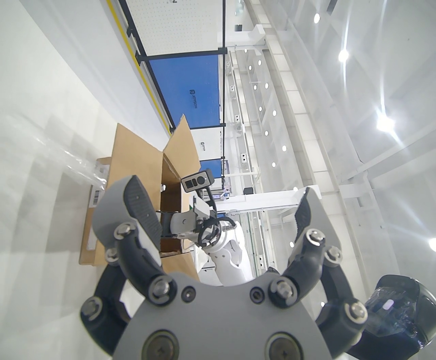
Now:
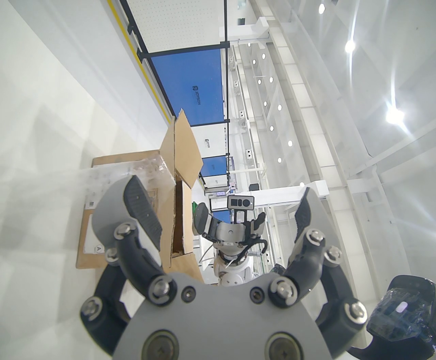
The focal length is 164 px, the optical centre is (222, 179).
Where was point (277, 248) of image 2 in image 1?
[270, 252]
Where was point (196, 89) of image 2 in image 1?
[193, 93]
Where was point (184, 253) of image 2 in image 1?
[181, 252]
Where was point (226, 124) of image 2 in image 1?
[222, 128]
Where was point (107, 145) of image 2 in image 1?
[109, 146]
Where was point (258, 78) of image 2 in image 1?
[253, 84]
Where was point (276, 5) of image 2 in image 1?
[272, 13]
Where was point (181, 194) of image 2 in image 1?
[179, 196]
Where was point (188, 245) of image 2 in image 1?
[186, 245]
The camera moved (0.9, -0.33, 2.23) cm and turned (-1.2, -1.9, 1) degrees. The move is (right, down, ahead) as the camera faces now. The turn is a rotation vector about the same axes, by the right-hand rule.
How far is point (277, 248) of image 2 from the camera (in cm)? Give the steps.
Match in image 1: (270, 252)
Lens distortion: small
With the camera's turn undone = (270, 252) rotated by (1.2, 1.9, -1) degrees = (277, 248)
Shift in x = 277 - 277 = 0 px, too small to triangulate
Depth by eye ≈ 623.9 cm
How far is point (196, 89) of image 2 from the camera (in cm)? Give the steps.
Match in image 1: (193, 93)
Lens distortion: small
With the camera's turn undone = (193, 93) rotated by (1.2, 1.9, -1) degrees = (197, 90)
Shift in x = 197 - 196 = 1 px, too small to triangulate
Depth by eye ≈ 256.9 cm
